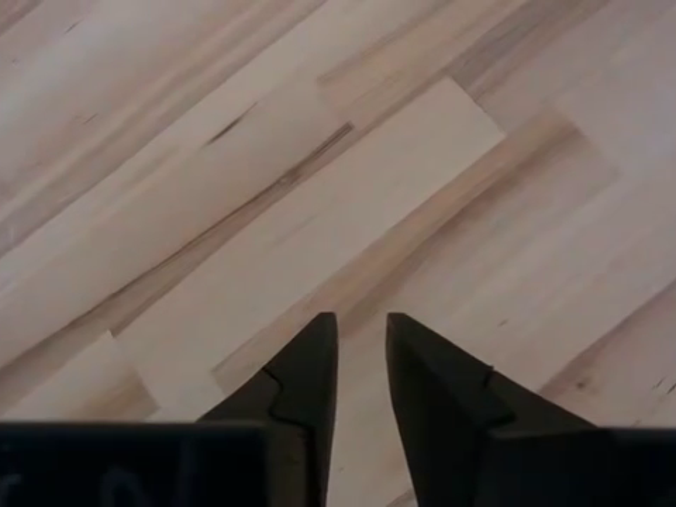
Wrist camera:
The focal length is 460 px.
So how far away from us is pixel (664, 119) in this picture?
Options: 8.0 inches | 35.9 inches | 17.0 inches | 76.1 inches
-> 8.0 inches
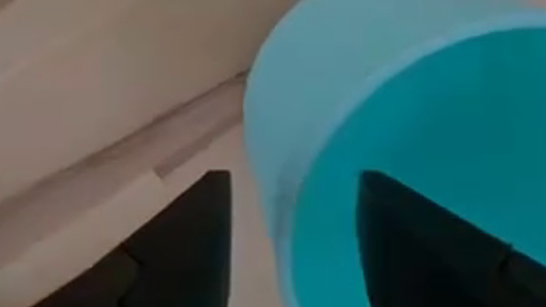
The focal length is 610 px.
So how far away from us is pixel (48, 211) in this picture?
Options: 2.0 inches | 4.0 inches | 1.0 inches | 7.9 inches
-> 7.9 inches
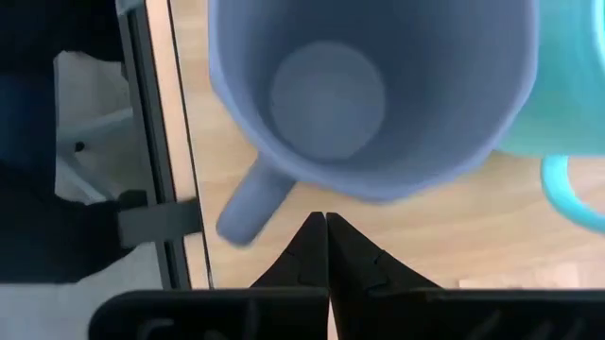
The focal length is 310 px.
So how far away from us is pixel (393, 231) in this picture?
Options: 2.3 inches | 3.4 inches | 5.1 inches | 7.5 inches
-> 7.5 inches
